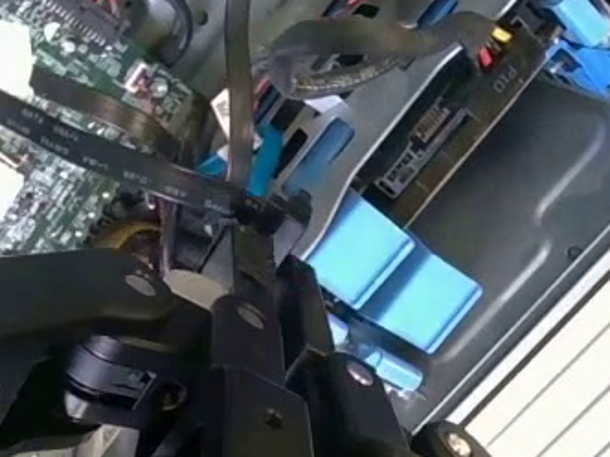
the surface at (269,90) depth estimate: 11 inches
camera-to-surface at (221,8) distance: 12 inches
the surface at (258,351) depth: 4 inches
